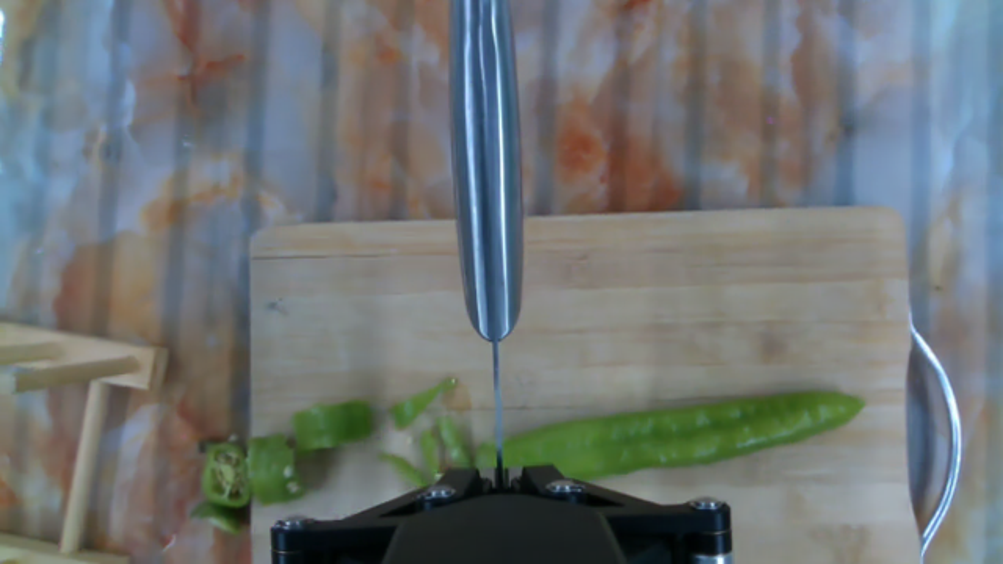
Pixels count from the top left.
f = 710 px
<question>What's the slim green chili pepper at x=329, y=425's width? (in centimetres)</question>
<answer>Around 2.1 cm.</answer>
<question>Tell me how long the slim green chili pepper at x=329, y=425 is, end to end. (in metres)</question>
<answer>Around 0.038 m.</answer>
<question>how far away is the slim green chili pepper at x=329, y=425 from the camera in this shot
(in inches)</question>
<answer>Around 13.9 in.</answer>
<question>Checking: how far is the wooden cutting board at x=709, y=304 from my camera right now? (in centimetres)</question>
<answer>Around 36.2 cm.</answer>
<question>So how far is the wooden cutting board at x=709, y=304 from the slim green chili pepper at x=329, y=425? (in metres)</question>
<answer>Around 0.201 m.</answer>
